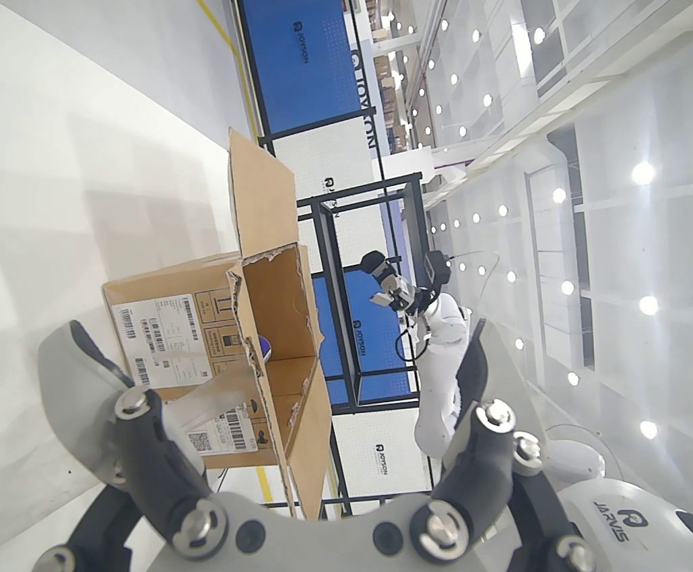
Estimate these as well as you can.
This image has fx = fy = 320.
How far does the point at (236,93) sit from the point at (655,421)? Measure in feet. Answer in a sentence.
I get 18.2 ft.
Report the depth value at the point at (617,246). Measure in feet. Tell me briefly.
Somewhere near 12.6 ft.
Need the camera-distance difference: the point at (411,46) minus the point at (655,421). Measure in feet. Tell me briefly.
5.2 ft, approximately.
